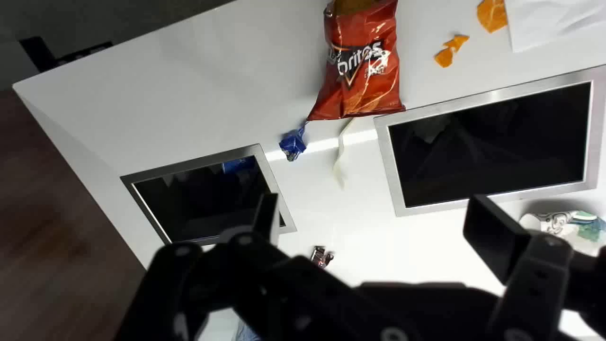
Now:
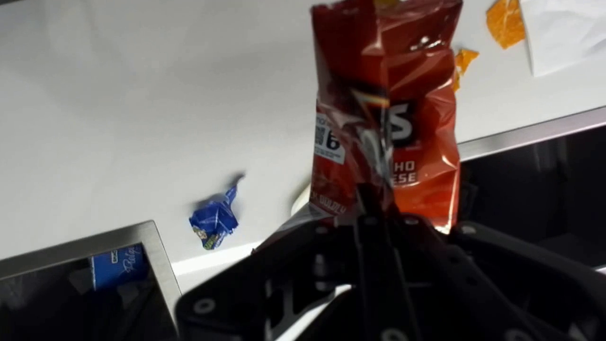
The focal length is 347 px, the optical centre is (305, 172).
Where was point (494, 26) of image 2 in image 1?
[483, 17]
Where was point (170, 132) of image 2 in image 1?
[265, 94]
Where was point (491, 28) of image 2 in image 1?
[480, 18]
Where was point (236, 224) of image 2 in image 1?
[305, 148]
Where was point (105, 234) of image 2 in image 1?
[234, 149]
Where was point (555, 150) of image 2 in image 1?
[528, 103]
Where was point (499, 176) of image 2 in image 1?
[481, 121]
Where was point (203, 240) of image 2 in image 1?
[287, 155]
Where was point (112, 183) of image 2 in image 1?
[236, 122]
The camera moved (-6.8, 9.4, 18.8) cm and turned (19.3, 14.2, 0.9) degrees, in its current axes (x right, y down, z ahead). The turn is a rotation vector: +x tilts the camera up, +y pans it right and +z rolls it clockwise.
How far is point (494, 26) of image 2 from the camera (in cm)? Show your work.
Match in image 1: (483, 17)
Lens distortion: small
Corrected for the turn = (483, 17) rotated by (-19.3, -14.2, -0.9) degrees = (374, 149)
Disparity in y = 149 − 26 = 123 px
Pixels from centre = 149 − 172 = -23 px
Depth = (focal length × move down − pixels from centre × move ahead) / disparity = (347 × 9.4 − (-23) × 18.8) / 123 = (3261.8 − (-432.4)) / 123 = 3694.2 / 123 = 30.0 cm
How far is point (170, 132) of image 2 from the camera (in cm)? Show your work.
Match in image 1: (265, 94)
Lens distortion: small
Corrected for the turn = (265, 94) rotated by (-19.3, -14.2, -0.9) degrees = (174, 213)
Disparity in y = 213 − 132 = 81 px
Pixels from centre = 213 − 172 = 41 px
Depth = (focal length × move down − pixels from centre × move ahead) / disparity = (347 × 9.4 − 41 × 18.8) / 81 = (3261.8 − 770.8) / 81 = 2491 / 81 = 30.8 cm
